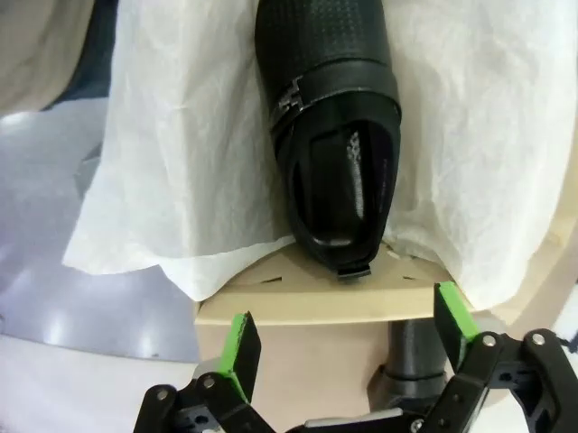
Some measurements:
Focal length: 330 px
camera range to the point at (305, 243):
21 centimetres
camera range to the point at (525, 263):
21 centimetres
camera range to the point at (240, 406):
8 centimetres
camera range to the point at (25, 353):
159 centimetres
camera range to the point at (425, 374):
32 centimetres
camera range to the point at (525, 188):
17 centimetres
